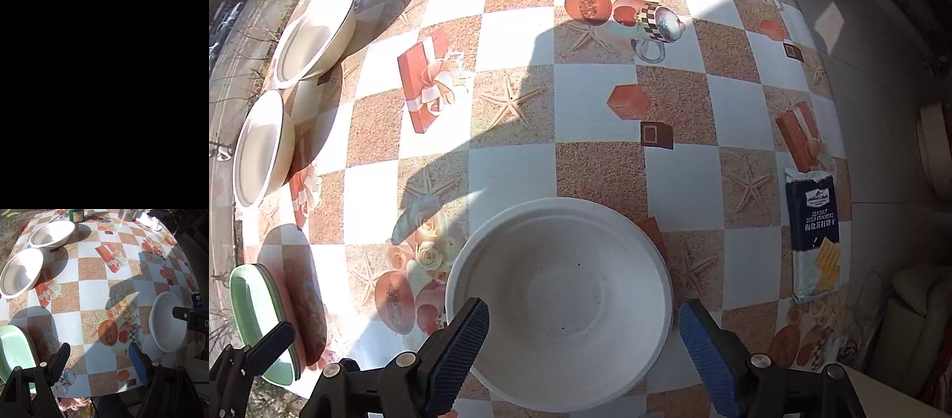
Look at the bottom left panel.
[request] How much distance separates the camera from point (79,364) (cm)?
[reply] 20.0 cm
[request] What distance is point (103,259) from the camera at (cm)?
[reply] 25.1 cm
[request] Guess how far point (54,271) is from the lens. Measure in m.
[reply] 0.223 m
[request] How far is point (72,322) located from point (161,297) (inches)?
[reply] 8.6 in
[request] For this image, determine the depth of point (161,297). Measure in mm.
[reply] 210 mm
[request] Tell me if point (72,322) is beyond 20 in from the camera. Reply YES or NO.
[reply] NO
